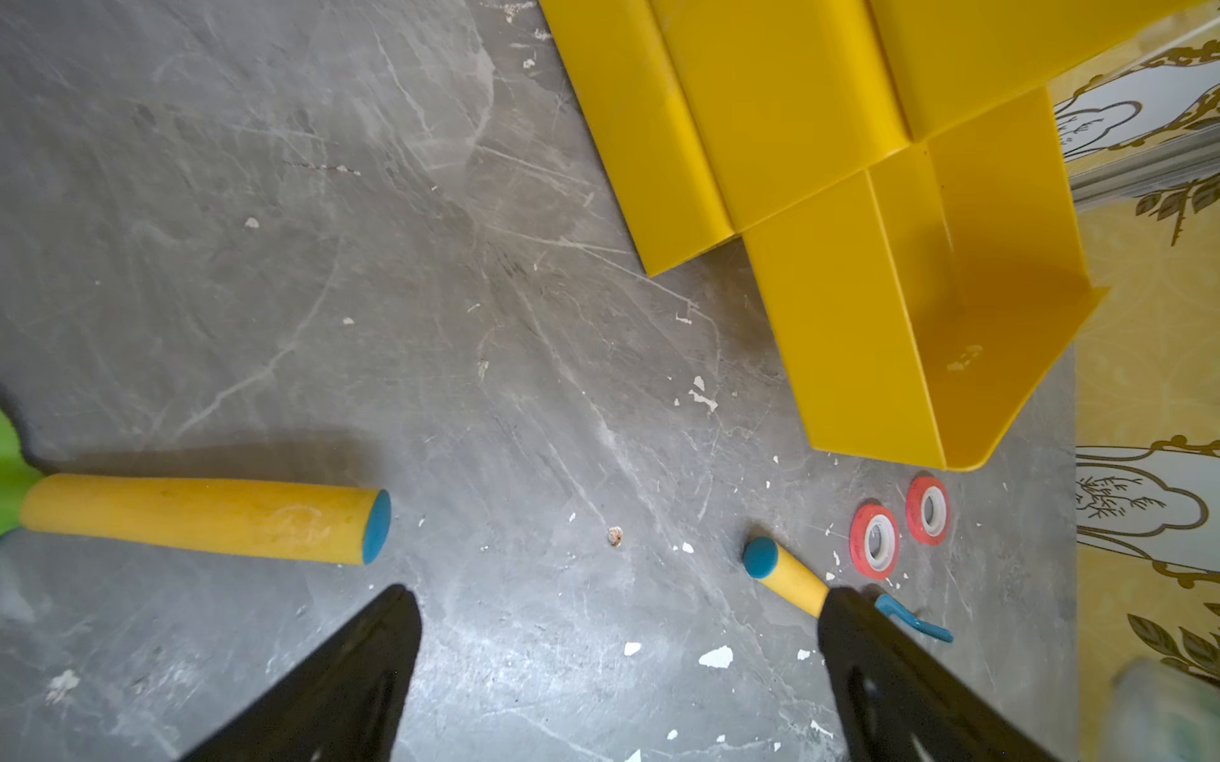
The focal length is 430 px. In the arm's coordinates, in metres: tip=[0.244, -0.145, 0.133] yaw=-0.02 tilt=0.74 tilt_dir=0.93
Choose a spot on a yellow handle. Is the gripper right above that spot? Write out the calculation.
Yellow handle: pixel (205, 517)
Spot straight below the gripper: (490, 506)
Offset right in the image ~ -0.100 m
Offset up in the image ~ 0.009 m (measured in the arm's xy plane; from this camera angle, the point appears below the landing spot)
Image right, in the arm's axes = (cos(yaw), sin(yaw)) = (cos(-0.02), sin(-0.02)) = (1.000, -0.020)
Image up, in the arm's axes = (-sin(yaw), cos(yaw)) = (0.020, 1.000)
Move = offset right * image right + offset up * image up = -0.100 * (1.000, -0.020) + 0.009 * (0.020, 1.000) = (-0.100, 0.011) m
Target = tip + move = (0.244, -0.145) + (-0.100, 0.011) = (0.144, -0.134) m
Distance to move = sqrt((-0.100)**2 + 0.011**2) = 0.101 m
Lined up (within 0.02 m)? 0.101 >= 0.02, so no
